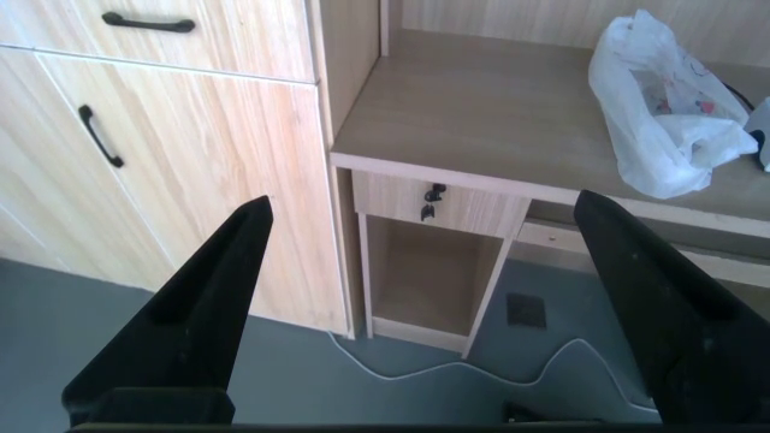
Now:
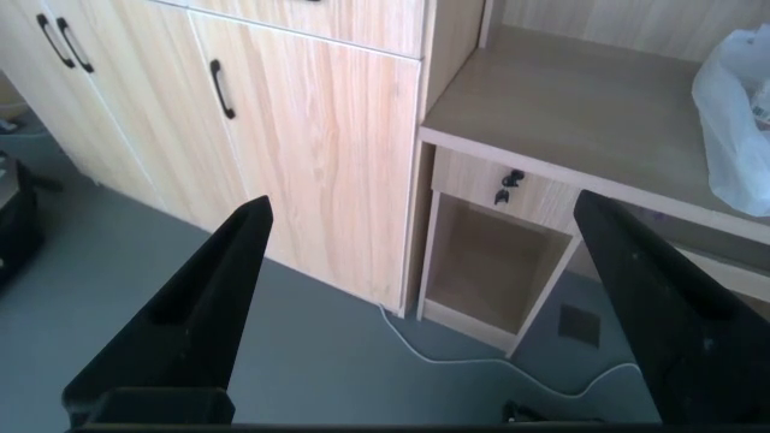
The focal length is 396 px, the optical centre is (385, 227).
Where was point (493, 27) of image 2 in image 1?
[394, 32]
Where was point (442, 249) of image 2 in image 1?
[381, 264]
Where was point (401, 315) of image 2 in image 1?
[351, 337]
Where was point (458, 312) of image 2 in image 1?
[408, 323]
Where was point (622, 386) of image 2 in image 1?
[573, 363]
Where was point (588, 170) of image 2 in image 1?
[507, 174]
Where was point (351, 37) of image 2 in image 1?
[236, 67]
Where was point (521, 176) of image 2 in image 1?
[443, 189]
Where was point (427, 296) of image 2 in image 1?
[374, 314]
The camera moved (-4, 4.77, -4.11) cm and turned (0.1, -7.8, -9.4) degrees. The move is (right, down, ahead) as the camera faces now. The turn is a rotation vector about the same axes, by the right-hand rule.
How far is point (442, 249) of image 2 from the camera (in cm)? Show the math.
Match in image 1: (381, 264)
Lens distortion: small
With the camera's turn undone = (381, 264) rotated by (-0.1, 7.8, 9.4) degrees = (429, 268)
Parallax in y = 268 - 249 = 19 px
Pixels from centre = 268 - 227 = 41 px
Depth = (focal length * move down - pixels from centre * move ahead) / parallax = (396 * 4.77 - 41 * (-4.11)) / 19 = (1888.92 - (-168.51)) / 19 = 2057.43 / 19 = 108.3 cm
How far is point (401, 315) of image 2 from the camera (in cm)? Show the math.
Match in image 1: (351, 337)
Lens distortion: small
With the camera's turn undone = (351, 337) rotated by (-0.1, 7.8, 9.4) degrees = (387, 335)
Parallax in y = 335 - 315 = 20 px
Pixels from centre = 335 - 227 = 108 px
Depth = (focal length * move down - pixels from centre * move ahead) / parallax = (396 * 4.77 - 108 * (-4.11)) / 20 = (1888.92 - (-443.88)) / 20 = 2332.8 / 20 = 116.6 cm
